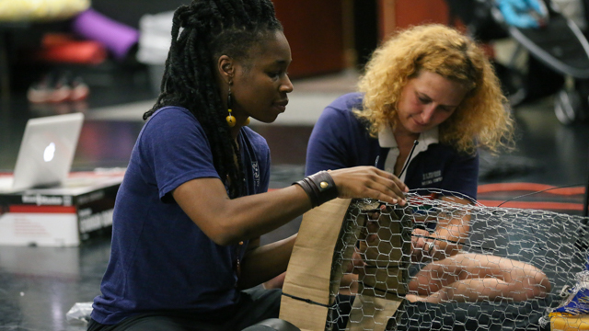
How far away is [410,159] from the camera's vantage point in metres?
4.59

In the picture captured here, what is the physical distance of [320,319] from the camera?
334cm

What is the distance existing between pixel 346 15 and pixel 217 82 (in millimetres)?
19179

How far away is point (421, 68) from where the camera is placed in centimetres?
445

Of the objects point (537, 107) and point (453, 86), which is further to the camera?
point (537, 107)

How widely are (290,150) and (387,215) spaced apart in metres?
6.89

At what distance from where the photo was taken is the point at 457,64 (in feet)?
14.3

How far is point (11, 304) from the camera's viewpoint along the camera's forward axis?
16.5 ft

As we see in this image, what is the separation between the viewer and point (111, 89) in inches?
758

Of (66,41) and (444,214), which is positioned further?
(66,41)

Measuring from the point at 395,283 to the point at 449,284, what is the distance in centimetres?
75

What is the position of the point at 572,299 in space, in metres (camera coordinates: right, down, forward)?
(0.72, 0.35, 3.51)

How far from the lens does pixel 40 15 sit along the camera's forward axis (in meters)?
17.3

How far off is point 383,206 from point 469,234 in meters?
1.02

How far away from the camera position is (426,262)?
12.2 feet

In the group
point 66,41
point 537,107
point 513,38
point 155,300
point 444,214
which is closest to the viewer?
point 155,300

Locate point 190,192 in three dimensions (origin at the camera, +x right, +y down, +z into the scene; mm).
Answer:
(-232, 61, 3023)

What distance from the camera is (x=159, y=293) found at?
132 inches

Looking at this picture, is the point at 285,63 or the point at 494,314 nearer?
the point at 285,63

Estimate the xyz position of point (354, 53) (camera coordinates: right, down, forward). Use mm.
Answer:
(1006, -1865, 22500)

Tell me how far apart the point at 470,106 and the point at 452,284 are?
0.72 meters

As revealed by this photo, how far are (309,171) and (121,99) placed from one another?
1277 cm

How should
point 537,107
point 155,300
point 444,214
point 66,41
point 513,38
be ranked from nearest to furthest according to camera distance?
point 155,300 < point 444,214 < point 513,38 < point 537,107 < point 66,41
